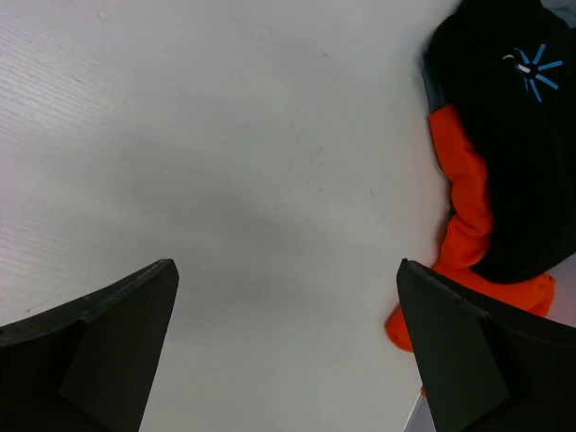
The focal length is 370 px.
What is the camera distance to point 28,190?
207mm

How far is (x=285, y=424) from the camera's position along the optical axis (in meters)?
0.329

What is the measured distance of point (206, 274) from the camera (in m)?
0.268

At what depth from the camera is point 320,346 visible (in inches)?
13.06

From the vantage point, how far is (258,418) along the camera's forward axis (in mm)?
314

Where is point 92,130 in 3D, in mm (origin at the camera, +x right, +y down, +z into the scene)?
(-116, -51, 217)

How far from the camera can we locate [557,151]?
282mm

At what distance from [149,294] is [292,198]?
179 millimetres

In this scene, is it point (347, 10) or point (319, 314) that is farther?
point (319, 314)

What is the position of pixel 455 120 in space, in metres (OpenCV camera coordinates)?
(0.144, -0.082, 0.319)

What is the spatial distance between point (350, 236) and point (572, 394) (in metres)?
0.268

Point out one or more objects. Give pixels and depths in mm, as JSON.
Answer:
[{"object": "black t-shirt", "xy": [522, 133], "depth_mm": 283}]

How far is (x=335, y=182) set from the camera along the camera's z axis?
0.307 meters

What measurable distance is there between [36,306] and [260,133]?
7.15 inches

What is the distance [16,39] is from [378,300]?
0.332m

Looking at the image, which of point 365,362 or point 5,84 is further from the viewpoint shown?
point 365,362

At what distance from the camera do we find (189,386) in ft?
0.911

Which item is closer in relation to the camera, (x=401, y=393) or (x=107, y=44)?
(x=107, y=44)
